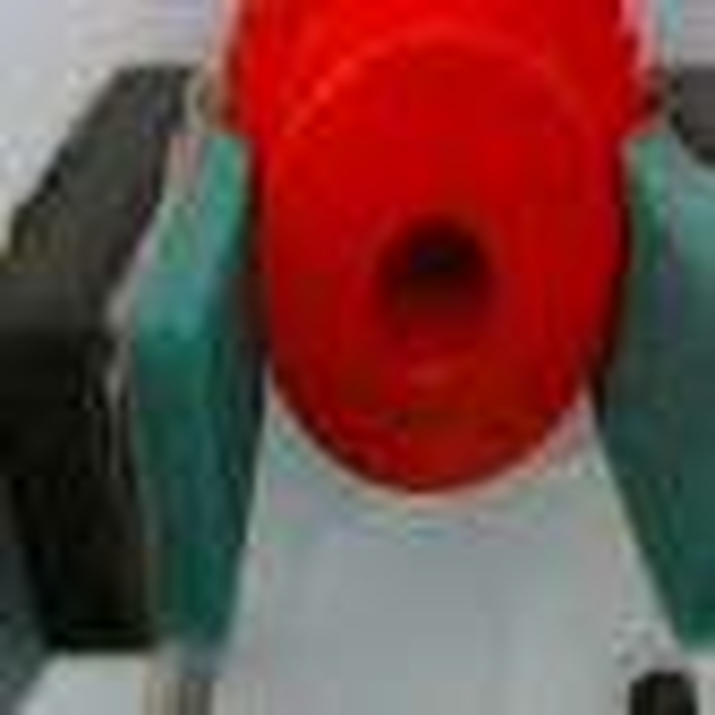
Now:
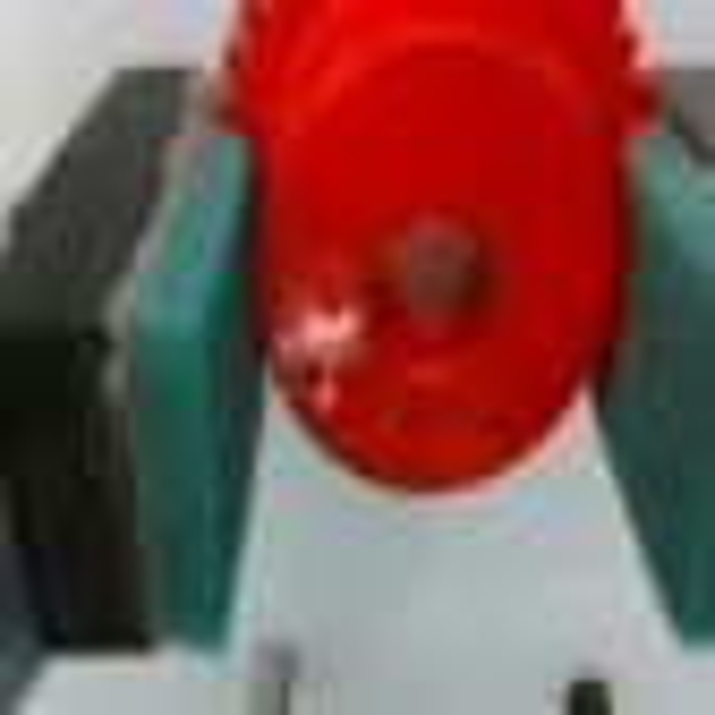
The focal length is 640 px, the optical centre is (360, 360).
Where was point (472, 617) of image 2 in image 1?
[347, 655]
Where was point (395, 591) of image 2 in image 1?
[266, 620]
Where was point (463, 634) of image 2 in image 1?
[339, 671]
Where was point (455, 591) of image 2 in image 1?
[327, 628]
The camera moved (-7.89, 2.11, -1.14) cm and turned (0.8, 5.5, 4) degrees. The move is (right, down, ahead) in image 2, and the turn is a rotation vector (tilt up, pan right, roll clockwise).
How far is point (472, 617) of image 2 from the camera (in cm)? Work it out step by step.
Same point in image 1: (347, 655)
Lens distortion: too large to triangulate
Depth by eye ≈ 29.6 cm
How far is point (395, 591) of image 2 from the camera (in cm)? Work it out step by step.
Same point in image 1: (266, 620)
Lens distortion: too large to triangulate
Depth by eye ≈ 28.8 cm
